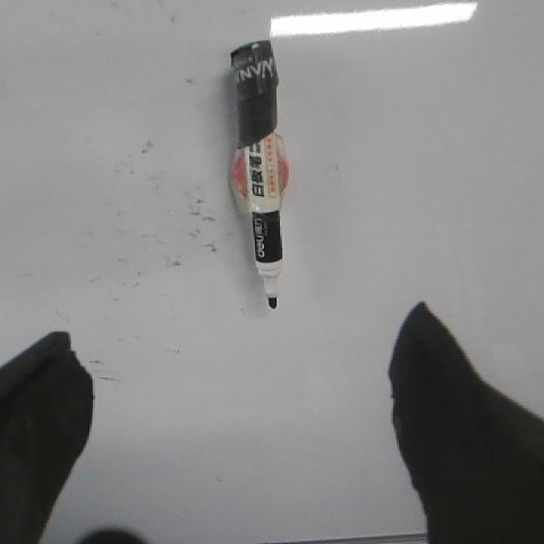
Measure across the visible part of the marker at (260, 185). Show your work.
True span ~ 11.5 cm
Edges: (260, 41), (260, 274)
Span in the image = 274 - 41 = 233 px
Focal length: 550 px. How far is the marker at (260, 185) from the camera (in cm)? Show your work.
Distance = focal length * true span / span in the image = 550 * 11.5 / 233 = 27.1 cm
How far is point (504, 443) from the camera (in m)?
0.08
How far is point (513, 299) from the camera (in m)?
0.33
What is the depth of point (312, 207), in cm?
30.5
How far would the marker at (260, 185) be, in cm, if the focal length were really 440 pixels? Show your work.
Distance = focal length * true span / span in the image = 440 * 11.5 / 233 = 21.7 cm
